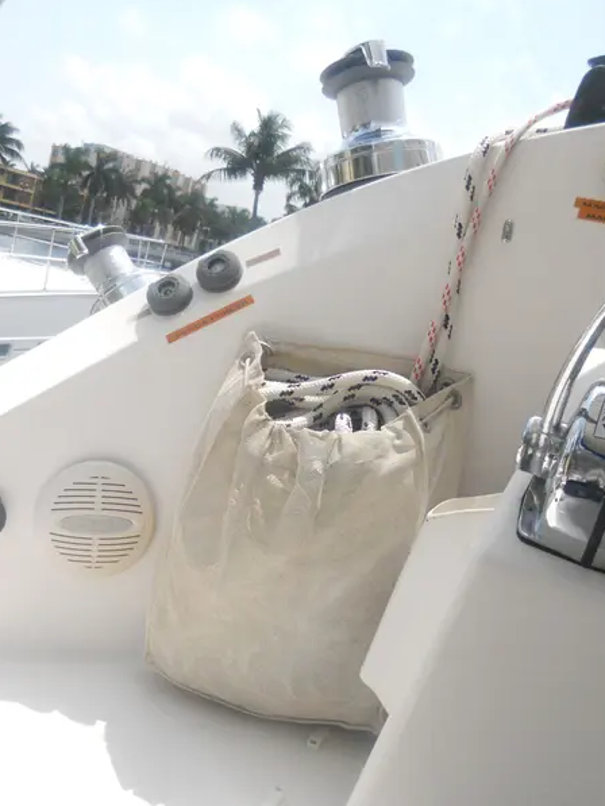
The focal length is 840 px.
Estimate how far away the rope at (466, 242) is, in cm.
113.0
